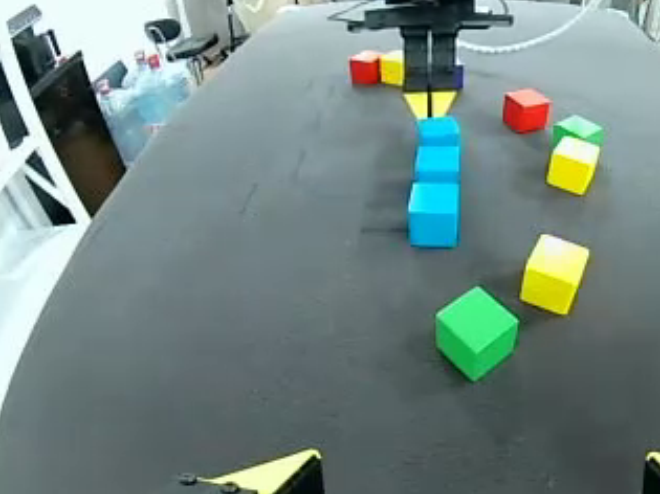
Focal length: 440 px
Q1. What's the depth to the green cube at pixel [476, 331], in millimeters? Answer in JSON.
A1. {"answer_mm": 201}

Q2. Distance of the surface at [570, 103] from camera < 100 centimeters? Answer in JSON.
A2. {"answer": true}

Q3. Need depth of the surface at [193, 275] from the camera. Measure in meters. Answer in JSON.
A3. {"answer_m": 0.315}

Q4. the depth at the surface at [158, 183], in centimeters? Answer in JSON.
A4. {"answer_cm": 42.1}

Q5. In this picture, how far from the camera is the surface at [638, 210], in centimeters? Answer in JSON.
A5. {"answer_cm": 27.3}

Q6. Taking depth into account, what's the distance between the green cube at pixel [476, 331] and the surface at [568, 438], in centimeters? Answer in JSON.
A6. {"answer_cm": 7.2}

